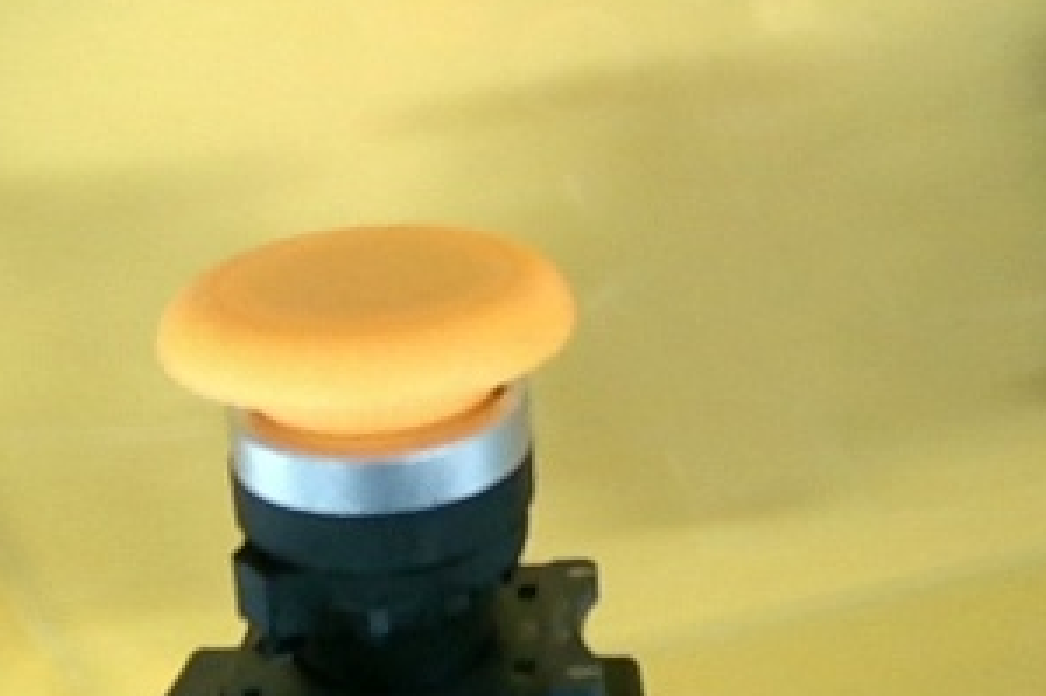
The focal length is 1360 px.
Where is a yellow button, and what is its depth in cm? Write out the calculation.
Pixel: (372, 327)
Opposite edges: (158, 344), (570, 319)
Span in the image = sqrt((570 - 158)**2 + (344 - 319)**2) = 413 px
True span ~ 4.2 cm
Depth = focal length * true span / span in the image = 1360 * 4.2 / 413 = 13.8 cm
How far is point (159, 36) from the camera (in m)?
0.18
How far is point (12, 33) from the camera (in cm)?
18.2
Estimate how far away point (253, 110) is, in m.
0.19
